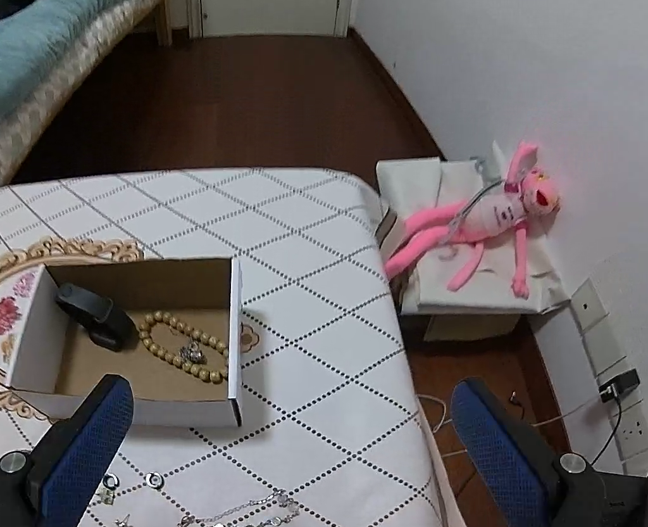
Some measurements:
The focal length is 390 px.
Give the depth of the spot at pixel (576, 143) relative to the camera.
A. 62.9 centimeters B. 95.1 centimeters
A.
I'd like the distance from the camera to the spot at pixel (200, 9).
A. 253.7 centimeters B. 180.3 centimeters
B.
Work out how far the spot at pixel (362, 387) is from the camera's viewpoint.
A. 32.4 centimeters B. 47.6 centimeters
A.
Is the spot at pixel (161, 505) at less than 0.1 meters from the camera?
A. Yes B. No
B.
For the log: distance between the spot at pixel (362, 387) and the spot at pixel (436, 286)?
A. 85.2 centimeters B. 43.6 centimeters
B.
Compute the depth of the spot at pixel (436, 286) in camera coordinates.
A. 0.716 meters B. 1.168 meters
A.
